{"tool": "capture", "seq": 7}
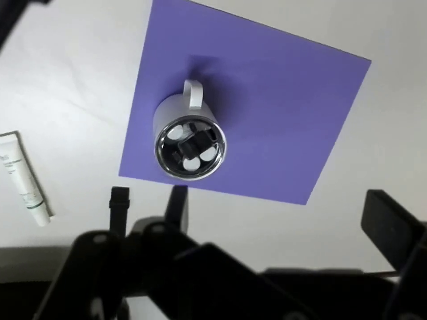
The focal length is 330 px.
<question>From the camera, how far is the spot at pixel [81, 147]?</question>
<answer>About 46.2 cm from the camera.</answer>
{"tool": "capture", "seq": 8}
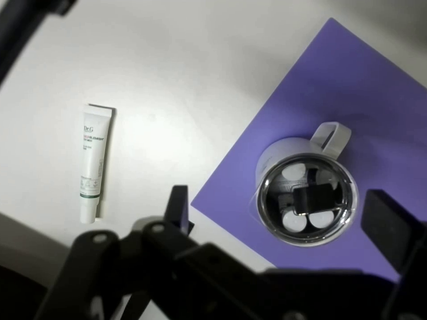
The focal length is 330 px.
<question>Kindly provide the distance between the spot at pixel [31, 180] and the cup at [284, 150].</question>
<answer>About 32.0 cm apart.</answer>
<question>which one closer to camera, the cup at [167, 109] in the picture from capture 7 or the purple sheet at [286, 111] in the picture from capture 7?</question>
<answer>That's the cup.</answer>
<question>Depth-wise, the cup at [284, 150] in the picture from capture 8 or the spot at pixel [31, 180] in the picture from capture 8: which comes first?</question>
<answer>The cup at [284, 150] in the picture from capture 8 sits closer.</answer>
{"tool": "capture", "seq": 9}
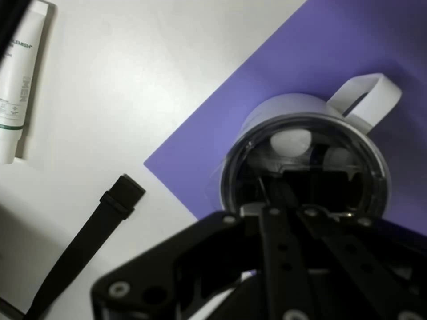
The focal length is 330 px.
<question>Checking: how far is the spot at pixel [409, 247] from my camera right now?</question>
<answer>The depth is 10.5 cm.</answer>
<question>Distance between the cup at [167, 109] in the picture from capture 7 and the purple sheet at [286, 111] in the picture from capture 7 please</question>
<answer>The distance is about 19.1 cm.</answer>
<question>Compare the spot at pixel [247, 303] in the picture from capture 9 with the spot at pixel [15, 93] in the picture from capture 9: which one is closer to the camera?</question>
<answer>The spot at pixel [247, 303] in the picture from capture 9, I think.</answer>
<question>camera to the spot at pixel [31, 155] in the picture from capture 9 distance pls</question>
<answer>Approximately 30.7 cm.</answer>
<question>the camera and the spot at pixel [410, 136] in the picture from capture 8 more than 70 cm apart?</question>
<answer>No.</answer>
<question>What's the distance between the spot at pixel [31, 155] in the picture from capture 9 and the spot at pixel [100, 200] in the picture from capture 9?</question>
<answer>About 7.8 cm, straight-line.</answer>
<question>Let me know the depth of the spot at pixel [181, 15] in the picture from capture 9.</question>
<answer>The spot at pixel [181, 15] in the picture from capture 9 sits about 24.8 cm away.</answer>
